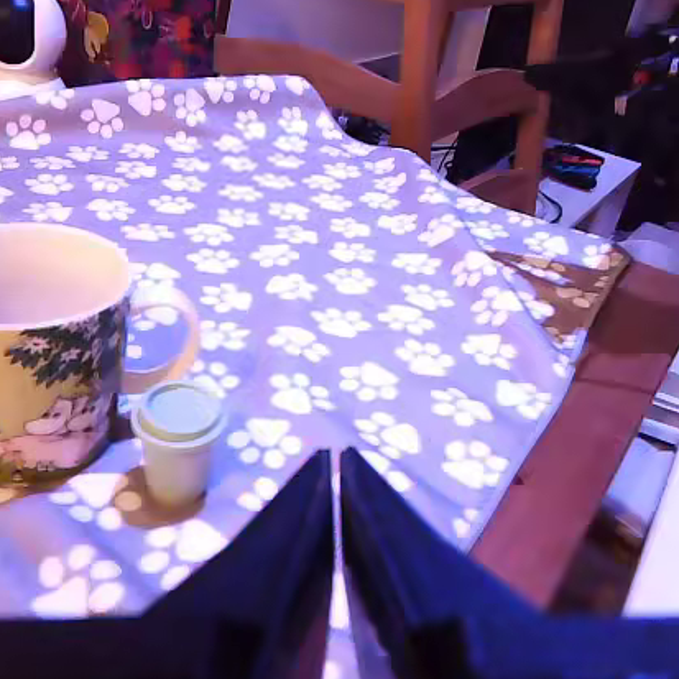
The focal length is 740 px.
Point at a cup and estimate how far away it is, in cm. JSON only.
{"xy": [23, 308], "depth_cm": 33.2}
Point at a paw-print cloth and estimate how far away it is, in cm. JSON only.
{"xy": [400, 318], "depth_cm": 44.9}
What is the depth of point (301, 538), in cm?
9.4
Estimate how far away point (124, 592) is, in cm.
25.6
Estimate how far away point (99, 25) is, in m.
0.635
